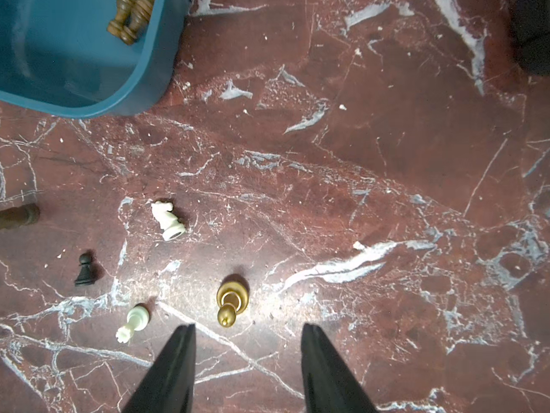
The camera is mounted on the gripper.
[request] Going sideways from the right border of the picture to the standing brass pawn at (232, 299), would the path cross the standing black pawn at (86, 271)'s horizontal position?
[reply] No
[request] Trimming the picture strip by strip from its top, does the toppled white knight at (166, 220) survive longer than the standing brass pawn at (232, 299)?
[reply] No
[request] Should the camera swing right or left to bring the toppled white knight at (166, 220) toward the centre of the view?
[reply] Left
[request] Cropping in from just one edge, from which edge, bottom or top, would the toppled white knight at (166, 220) survive longer than the standing brass pawn at (232, 299)?
[reply] Bottom
[request] With the photo rotated by two full turns, is the standing black pawn at (86, 271) to the left or right of the standing brass pawn at (232, 299)?
[reply] Left
[request] Would the toppled white knight at (166, 220) be right of centre in a horizontally flipped copy of this image?
[reply] Yes
